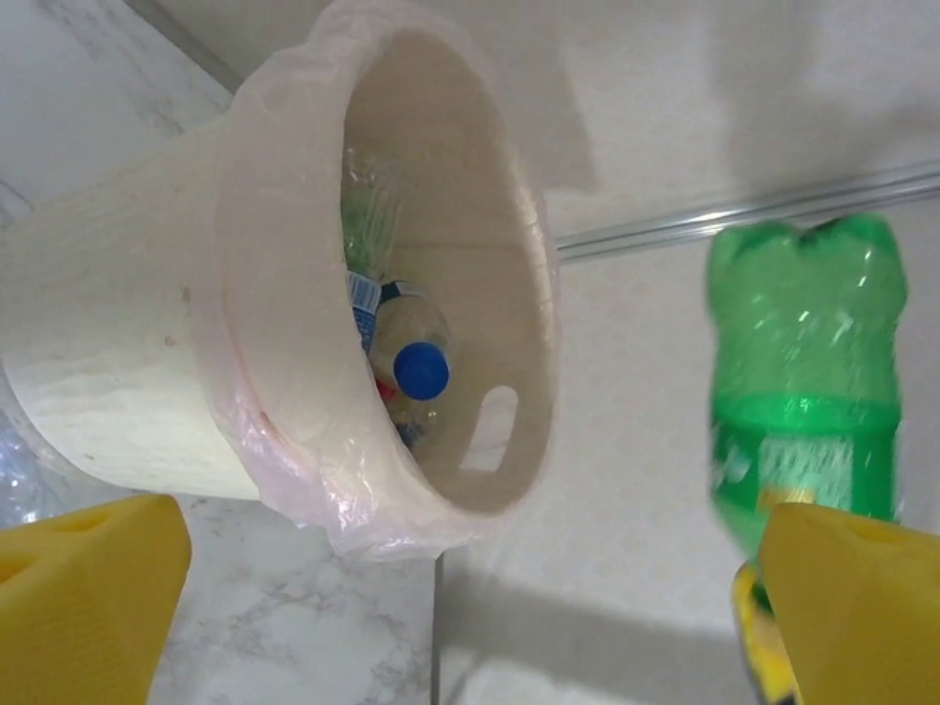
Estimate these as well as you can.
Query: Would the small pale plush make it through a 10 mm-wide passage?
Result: There isn't a small pale plush in this view.
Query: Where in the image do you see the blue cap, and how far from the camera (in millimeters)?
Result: <422, 370>, 326 mm
